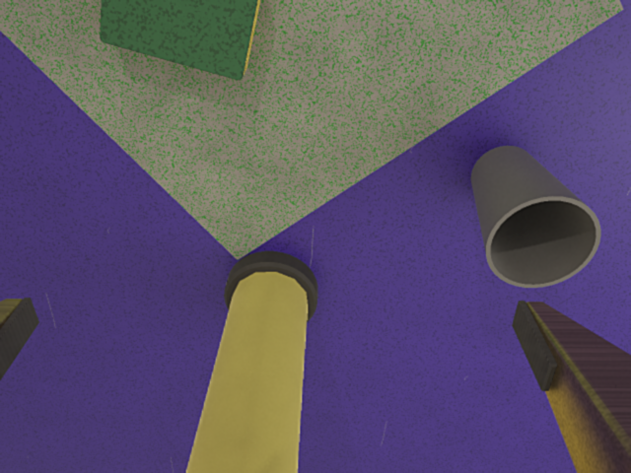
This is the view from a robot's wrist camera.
Prompt: Calculate the distance from the cup located at column 534, row 230 to the sponge located at column 184, row 32. A rough figure will do. Reply in plain English.
Response: The segment joining the cup located at column 534, row 230 and the sponge located at column 184, row 32 has a length of 12 inches.

Prompt: Quick one: depth of the cup located at column 534, row 230? A rough figure will do. Reply in plain English.
Response: From the viewpoint of this photo, the cup located at column 534, row 230 is 16 inches away.

Prompt: Can you measure the spot at pixel column 248, row 216 to the spot at pixel column 124, row 30? A rough figure will do. Reply in plain English.
Response: A straight line from the spot at pixel column 248, row 216 to the spot at pixel column 124, row 30 would be 7 inches long.

Prompt: How far into the scene is the sponge located at column 184, row 32, counting from the camera? A rough figure will do. Reply in plain English.
Response: The sponge located at column 184, row 32 lies at roughly 14 inches from the camera.

Prompt: Please give distance of the spot at pixel column 35, row 304 from the spot at pixel column 334, row 326. A rough figure will do. Reply in plain English.
Response: The real-world distance between the spot at pixel column 35, row 304 and the spot at pixel column 334, row 326 is approximately 12 inches.

Prompt: Depth estimate for the spot at pixel column 122, row 97, please. A rough figure will do. Reply in plain English.
Response: Looking through the camera, the spot at pixel column 122, row 97 is about 17 inches away.

Prompt: Of the spot at pixel column 124, row 30 and the spot at pixel column 334, row 326, which lies nearer to the camera? Reply in plain English.
Response: Out of the spot at pixel column 124, row 30 and the spot at pixel column 334, row 326, closest to the camera is the spot at pixel column 124, row 30.

Prompt: How far is the spot at pixel column 173, row 277 from me, looking through this camera? A rough figure will do. Reply in plain English.
Response: Judging by eye, the spot at pixel column 173, row 277 is 21 inches from the camera.

